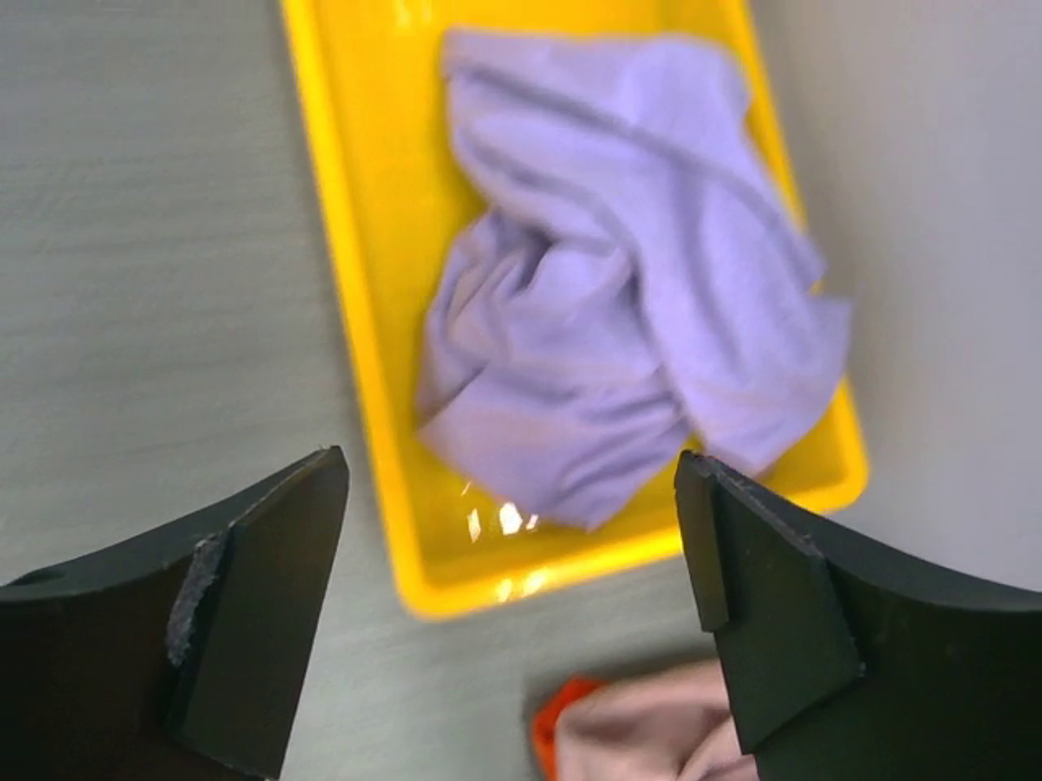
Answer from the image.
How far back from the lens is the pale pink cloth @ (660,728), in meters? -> 0.319 m
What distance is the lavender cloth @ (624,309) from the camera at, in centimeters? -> 31.9 cm
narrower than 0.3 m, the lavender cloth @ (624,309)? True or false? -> true
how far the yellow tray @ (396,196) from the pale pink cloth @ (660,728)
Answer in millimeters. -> 319 mm
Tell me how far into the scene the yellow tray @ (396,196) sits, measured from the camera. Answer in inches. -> 14.4 in
